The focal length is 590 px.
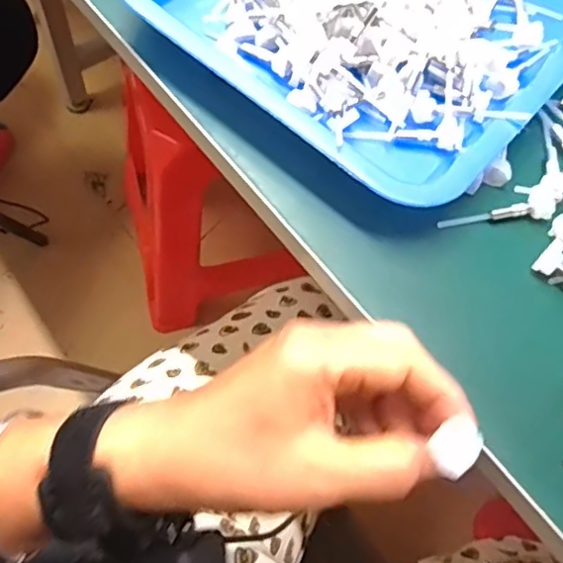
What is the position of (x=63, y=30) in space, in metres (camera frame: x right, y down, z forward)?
(-0.442, -0.511, 1.125)

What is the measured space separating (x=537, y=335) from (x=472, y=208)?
0.257 ft

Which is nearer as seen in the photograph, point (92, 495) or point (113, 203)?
point (92, 495)

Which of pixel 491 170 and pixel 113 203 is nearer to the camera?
pixel 491 170

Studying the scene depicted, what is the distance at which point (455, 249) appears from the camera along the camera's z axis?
340 millimetres

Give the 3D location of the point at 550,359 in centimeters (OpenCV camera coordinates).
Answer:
(13.9, 3.9, 32.0)

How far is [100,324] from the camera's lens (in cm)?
108.3

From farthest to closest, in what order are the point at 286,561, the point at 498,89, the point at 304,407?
the point at 286,561, the point at 498,89, the point at 304,407

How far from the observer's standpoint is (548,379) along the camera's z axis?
316 mm

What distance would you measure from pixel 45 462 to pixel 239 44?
0.895 ft

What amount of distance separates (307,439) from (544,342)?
0.526 feet

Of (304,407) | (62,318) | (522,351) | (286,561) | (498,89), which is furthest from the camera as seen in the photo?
(62,318)

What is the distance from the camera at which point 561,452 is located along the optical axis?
29.8cm

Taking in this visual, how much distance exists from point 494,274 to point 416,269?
1.75 inches

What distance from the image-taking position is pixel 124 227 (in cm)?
114.0

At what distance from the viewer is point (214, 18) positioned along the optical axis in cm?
37.8

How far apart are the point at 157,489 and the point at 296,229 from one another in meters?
0.153

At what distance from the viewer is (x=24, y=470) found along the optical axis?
0.248 m

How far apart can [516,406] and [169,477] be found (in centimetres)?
17.8

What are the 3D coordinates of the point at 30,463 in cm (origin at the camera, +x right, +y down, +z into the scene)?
(-10.6, 7.6, 24.8)

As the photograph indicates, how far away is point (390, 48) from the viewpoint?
14.28 inches

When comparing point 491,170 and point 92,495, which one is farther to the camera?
point 491,170

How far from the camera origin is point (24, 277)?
1.103 m
